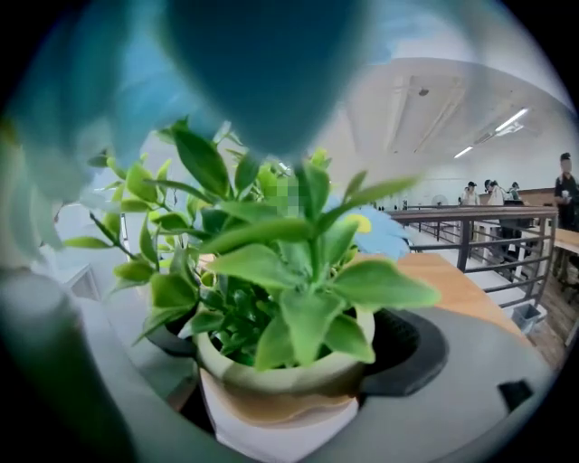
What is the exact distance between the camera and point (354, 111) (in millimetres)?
2920

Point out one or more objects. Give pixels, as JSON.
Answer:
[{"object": "cream pot", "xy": [277, 384]}]
